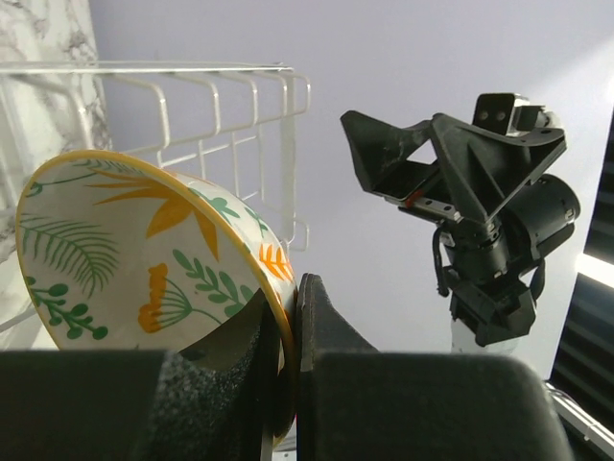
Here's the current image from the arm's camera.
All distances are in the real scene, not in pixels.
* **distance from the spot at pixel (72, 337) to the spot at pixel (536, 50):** 33.0 in.
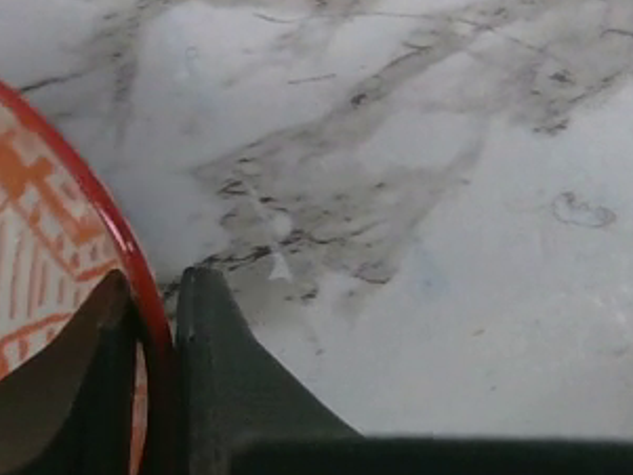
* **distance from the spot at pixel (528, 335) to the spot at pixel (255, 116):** 2.9 in.
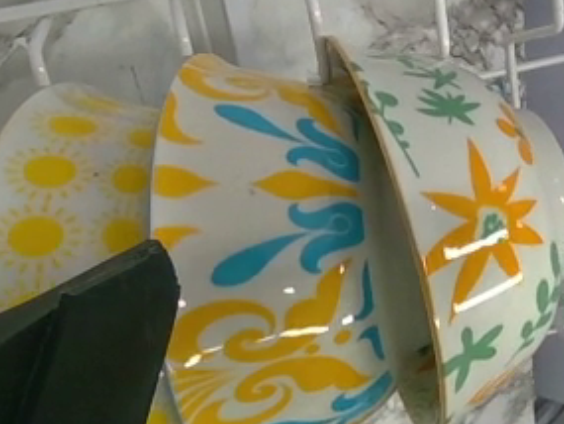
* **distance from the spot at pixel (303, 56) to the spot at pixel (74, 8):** 5.7 in.
